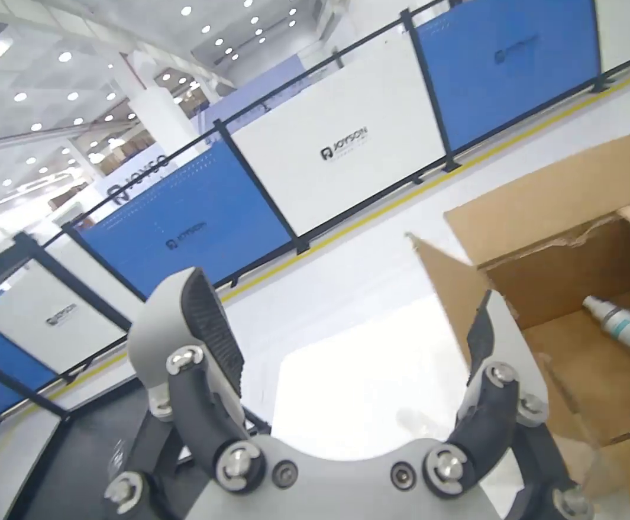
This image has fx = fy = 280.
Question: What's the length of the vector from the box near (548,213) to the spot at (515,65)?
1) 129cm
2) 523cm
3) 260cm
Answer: 3

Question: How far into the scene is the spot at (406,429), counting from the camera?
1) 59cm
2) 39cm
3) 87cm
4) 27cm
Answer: 2

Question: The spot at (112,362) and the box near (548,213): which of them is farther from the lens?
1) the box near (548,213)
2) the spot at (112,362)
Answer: 2

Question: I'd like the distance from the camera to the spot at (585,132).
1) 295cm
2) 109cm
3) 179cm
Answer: 3

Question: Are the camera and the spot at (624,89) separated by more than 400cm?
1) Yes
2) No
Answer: 2

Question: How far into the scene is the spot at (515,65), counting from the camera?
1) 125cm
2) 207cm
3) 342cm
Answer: 2

